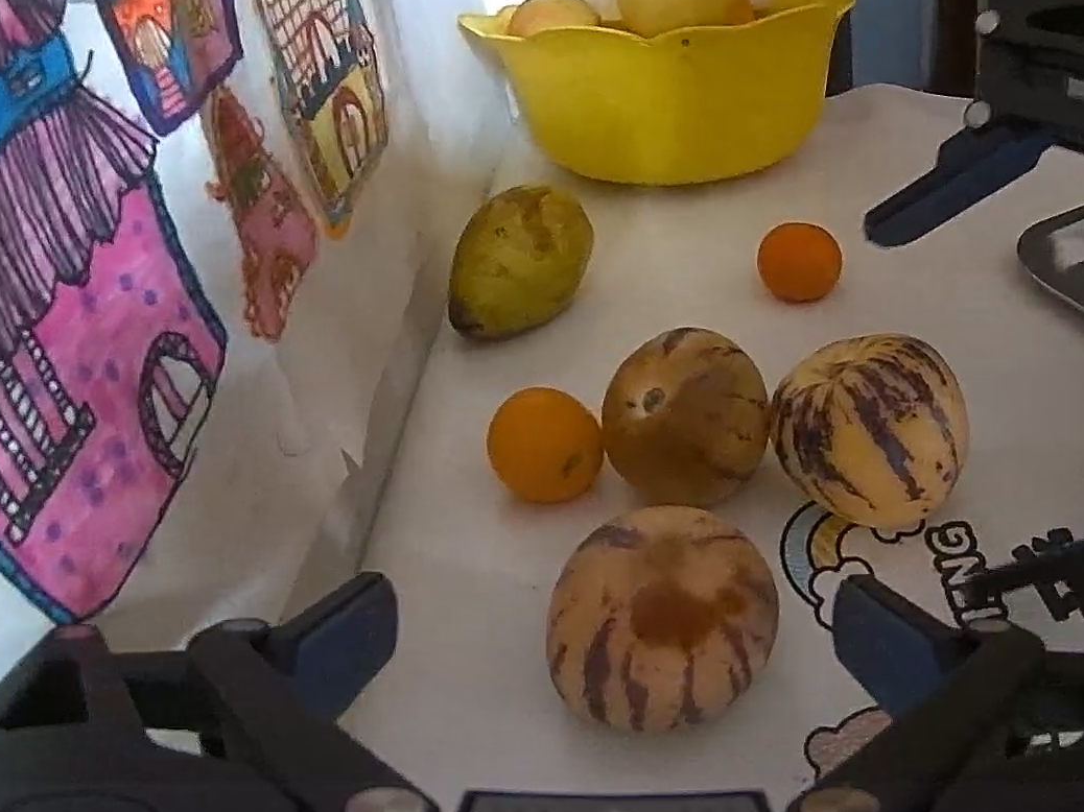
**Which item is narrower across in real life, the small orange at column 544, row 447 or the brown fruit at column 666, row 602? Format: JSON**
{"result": "small orange"}

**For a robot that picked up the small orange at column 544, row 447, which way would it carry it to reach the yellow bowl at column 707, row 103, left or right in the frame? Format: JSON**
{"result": "right"}

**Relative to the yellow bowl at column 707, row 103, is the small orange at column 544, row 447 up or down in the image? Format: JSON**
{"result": "down"}

